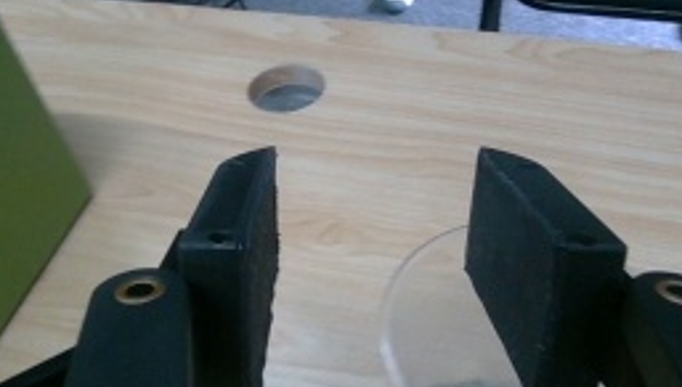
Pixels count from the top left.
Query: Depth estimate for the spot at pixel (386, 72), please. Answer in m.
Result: 0.369
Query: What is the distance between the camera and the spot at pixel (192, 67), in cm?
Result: 39.0
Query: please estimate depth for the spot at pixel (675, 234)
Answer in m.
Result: 0.272
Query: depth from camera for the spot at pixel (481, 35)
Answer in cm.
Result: 38.9
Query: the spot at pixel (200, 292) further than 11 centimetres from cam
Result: no
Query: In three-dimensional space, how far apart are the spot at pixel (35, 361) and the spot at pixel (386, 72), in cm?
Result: 25.3
